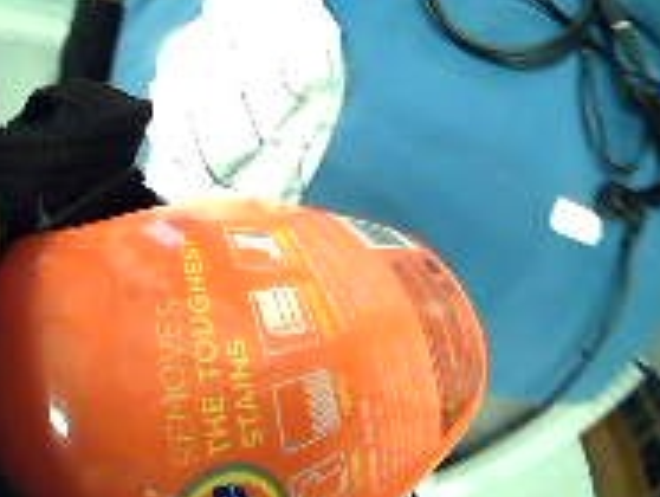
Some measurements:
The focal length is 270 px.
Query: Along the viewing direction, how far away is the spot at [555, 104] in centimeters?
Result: 14.5 centimetres.
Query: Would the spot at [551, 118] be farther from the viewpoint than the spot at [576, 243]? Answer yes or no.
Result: no
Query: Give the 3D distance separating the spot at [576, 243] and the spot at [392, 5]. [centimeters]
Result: Estimated: 25.9 centimetres.
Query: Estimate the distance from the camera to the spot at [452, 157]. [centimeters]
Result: About 18.6 centimetres.
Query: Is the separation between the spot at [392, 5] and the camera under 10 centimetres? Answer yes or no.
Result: no
